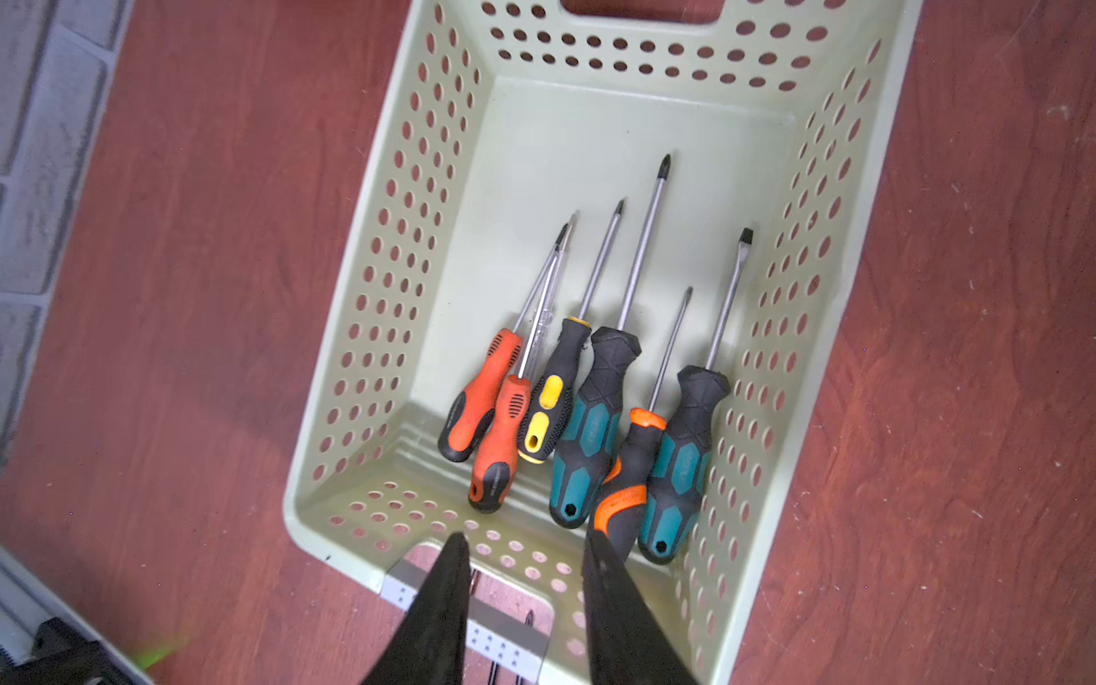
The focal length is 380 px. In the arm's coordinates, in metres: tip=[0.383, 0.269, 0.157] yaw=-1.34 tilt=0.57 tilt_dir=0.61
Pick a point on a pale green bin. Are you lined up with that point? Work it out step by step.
Pale green bin: at (380, 278)
Where the gripper would land: (588, 453)
Gap right in the picture ~ -0.112 m
Gap up in the picture ~ 0.089 m
Picture right, in the arm's axes = (cos(yaw), sin(yaw)) = (cos(-1.34), sin(-1.34)) = (0.229, -0.973)
Picture up, in the arm's axes = (-sin(yaw), cos(yaw)) = (0.973, 0.229)
Move = gap right * picture right + gap up * picture up = -0.112 * (0.229, -0.973) + 0.089 * (0.973, 0.229) = (0.061, 0.129) m
Target = tip + move = (0.383, 0.269) + (0.061, 0.129) = (0.444, 0.398) m
Length of the move = sqrt(0.061**2 + 0.129**2) = 0.143 m
Lined up (within 0.02 m)? 0.143 >= 0.02, so no
